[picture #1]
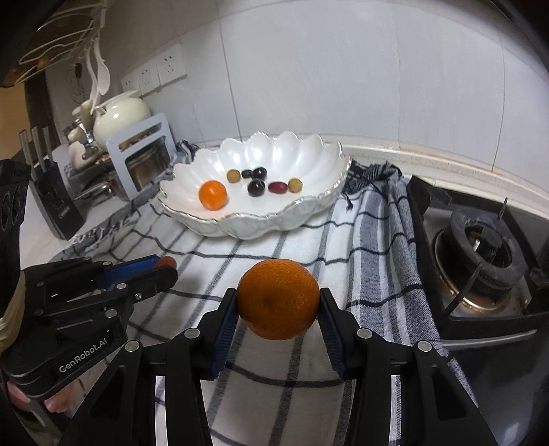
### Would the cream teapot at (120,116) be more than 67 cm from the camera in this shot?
No.

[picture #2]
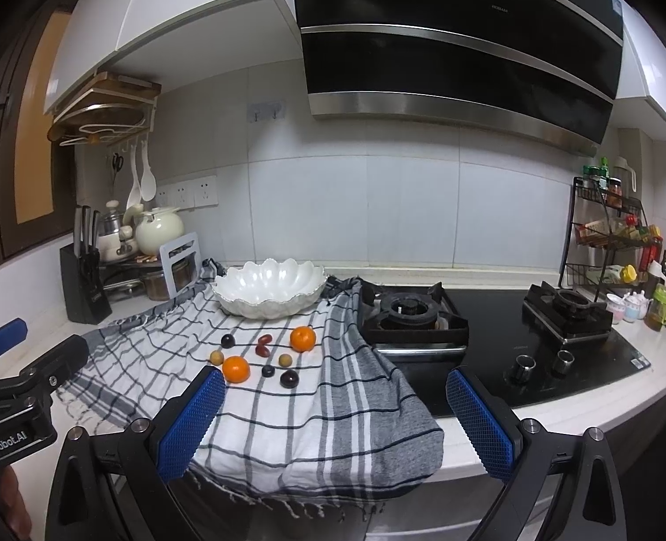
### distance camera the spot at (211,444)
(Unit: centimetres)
I'd say 26.7 cm.

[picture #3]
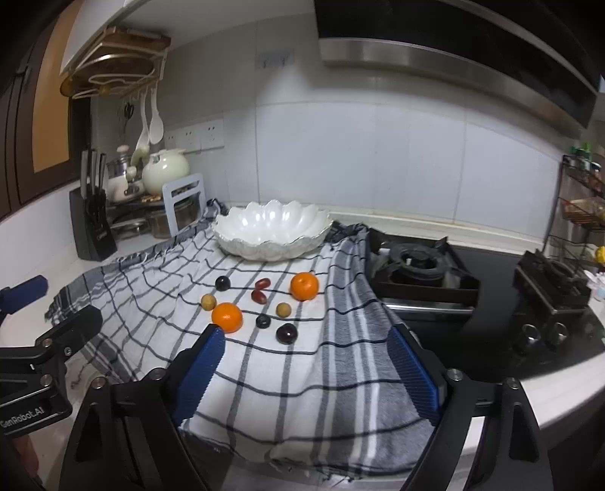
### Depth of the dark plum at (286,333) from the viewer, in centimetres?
That's 29.2 cm.

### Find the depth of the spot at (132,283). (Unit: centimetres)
It's 40.3 cm away.

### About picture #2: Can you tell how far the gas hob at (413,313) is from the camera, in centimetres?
It's roughly 51.8 cm from the lens.

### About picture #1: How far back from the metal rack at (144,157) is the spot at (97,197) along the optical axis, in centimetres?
Roughly 12.8 cm farther from the camera.

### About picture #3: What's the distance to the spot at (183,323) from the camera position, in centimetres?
It's about 32.0 cm away.

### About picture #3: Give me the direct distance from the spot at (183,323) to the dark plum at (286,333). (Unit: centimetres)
They're about 16.9 cm apart.

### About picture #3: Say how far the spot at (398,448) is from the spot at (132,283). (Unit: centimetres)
I'd say 54.4 cm.

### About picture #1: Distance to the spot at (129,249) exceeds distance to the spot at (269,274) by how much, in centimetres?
Just about 18.0 cm.

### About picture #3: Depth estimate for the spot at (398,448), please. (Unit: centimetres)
The depth is 15.5 cm.

